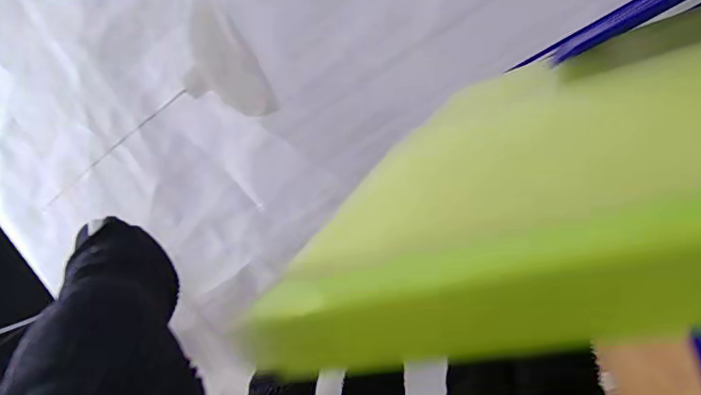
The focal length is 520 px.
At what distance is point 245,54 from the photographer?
57.5 cm

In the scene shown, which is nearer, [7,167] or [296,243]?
[296,243]

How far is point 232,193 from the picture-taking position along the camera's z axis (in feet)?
2.068

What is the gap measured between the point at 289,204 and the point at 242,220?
2.68 inches

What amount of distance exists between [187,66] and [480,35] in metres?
0.319

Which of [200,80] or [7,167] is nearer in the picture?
[200,80]

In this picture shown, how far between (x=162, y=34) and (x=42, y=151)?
0.260 m

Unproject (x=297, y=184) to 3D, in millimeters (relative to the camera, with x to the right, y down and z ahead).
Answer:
(-63, -14, 607)

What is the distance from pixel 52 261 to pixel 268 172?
1.335 feet

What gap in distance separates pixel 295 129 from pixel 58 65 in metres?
0.314

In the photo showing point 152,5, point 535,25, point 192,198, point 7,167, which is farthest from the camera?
point 7,167

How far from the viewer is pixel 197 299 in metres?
0.695

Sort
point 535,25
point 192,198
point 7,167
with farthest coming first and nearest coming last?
point 7,167
point 192,198
point 535,25

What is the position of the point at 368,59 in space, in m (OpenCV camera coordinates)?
(0.019, -0.142, 0.554)

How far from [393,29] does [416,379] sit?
1.402ft

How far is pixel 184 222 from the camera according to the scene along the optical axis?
660 mm

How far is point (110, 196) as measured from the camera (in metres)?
0.681

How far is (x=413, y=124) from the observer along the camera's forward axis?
0.569 metres

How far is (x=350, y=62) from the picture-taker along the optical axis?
0.558m

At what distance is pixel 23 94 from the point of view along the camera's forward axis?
2.212 ft

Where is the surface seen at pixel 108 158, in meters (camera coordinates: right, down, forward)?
(-0.312, -0.049, 0.663)

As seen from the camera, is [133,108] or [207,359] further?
[207,359]

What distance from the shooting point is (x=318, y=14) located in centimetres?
54.9
